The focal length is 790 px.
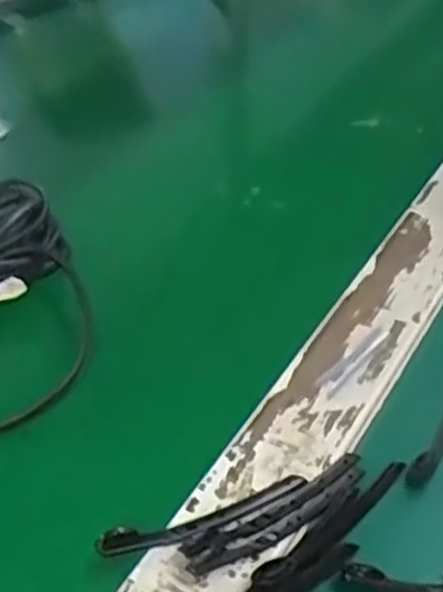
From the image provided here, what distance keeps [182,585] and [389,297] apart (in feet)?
0.53

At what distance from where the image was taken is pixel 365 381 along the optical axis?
318 millimetres

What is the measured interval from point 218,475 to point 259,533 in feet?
0.10

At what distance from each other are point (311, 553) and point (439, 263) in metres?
0.17

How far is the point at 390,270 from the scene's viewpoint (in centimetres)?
37.3

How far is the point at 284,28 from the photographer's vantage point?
69.3 centimetres

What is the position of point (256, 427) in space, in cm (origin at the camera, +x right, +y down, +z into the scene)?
(1.4, 5.1, 30.4)

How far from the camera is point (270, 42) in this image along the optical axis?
0.71 m

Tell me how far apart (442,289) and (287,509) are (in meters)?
0.14

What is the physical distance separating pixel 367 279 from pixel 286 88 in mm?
397

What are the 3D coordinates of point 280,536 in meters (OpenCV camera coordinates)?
(0.020, 0.082, 0.265)

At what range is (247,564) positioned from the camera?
0.26 meters

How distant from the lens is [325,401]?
311 millimetres

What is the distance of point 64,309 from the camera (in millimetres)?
373

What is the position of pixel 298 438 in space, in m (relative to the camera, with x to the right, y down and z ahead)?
(0.029, 0.054, 0.298)

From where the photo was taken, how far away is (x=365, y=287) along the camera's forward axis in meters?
0.36

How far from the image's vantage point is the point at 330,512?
0.27 m

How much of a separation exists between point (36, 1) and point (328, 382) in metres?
0.45
